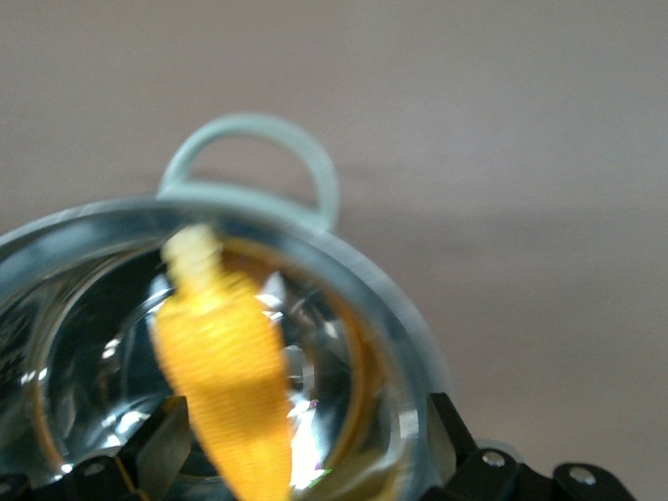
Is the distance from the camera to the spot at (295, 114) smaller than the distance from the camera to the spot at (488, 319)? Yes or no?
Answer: Yes
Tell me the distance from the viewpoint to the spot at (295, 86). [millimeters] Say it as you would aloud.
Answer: Two hundred seventy-nine millimetres
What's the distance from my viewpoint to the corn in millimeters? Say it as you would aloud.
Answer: One hundred eighty-three millimetres
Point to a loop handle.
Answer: (261, 146)
